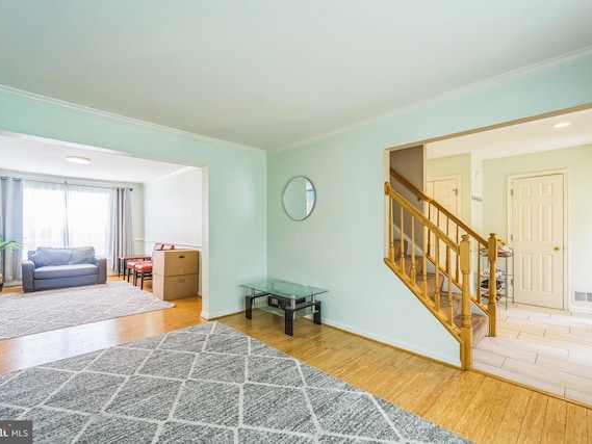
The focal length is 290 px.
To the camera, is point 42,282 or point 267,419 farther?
point 42,282

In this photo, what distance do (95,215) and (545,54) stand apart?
8.36 m

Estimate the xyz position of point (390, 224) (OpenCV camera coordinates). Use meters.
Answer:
(0.98, 0.02, 3.04)

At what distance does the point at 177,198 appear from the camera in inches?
245

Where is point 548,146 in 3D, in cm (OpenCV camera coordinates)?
(365, -110, 424)

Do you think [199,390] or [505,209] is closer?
[199,390]

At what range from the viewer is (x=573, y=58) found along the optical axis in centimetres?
199

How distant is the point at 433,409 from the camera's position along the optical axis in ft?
6.47

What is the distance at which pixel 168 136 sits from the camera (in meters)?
3.46

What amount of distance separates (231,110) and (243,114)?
150 mm

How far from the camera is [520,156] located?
473 cm

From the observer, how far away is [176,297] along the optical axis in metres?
4.96

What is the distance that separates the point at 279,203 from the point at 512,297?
407cm

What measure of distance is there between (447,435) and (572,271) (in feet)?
13.4

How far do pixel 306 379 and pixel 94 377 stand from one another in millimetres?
1704

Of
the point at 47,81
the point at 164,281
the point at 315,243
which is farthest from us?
the point at 164,281

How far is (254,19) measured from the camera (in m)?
1.64

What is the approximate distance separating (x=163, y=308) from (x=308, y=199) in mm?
2716

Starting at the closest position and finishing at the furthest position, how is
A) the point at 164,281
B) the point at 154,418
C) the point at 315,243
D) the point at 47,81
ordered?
the point at 154,418
the point at 47,81
the point at 315,243
the point at 164,281

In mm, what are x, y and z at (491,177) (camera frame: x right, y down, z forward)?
(3325, -762, 4994)

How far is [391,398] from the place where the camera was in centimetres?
209

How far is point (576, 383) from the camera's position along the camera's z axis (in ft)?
7.50
